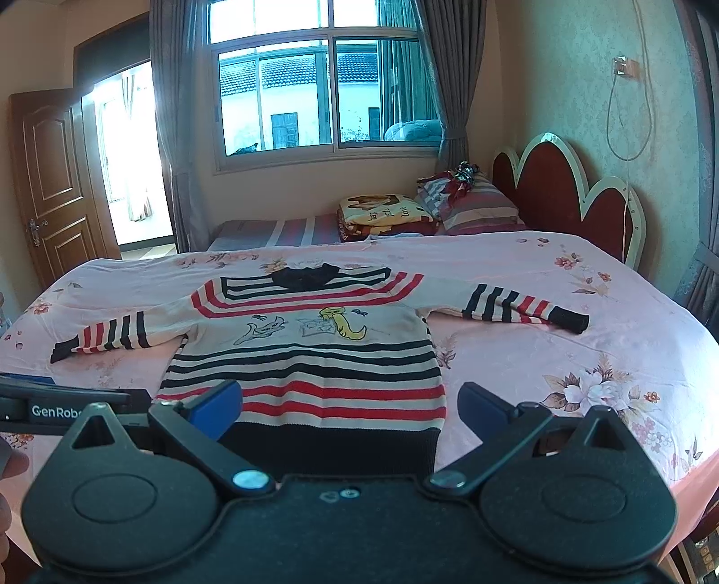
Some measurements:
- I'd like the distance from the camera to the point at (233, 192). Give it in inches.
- Approx. 81.6 inches.
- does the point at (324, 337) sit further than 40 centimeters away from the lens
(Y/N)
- Y.
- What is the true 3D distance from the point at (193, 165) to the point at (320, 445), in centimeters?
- Approx. 218.2 centimeters.
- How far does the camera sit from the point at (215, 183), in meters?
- Approx. 2.027 meters.
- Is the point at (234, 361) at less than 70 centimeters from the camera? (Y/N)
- Y.
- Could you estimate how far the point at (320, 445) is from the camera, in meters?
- Approx. 0.359 meters.
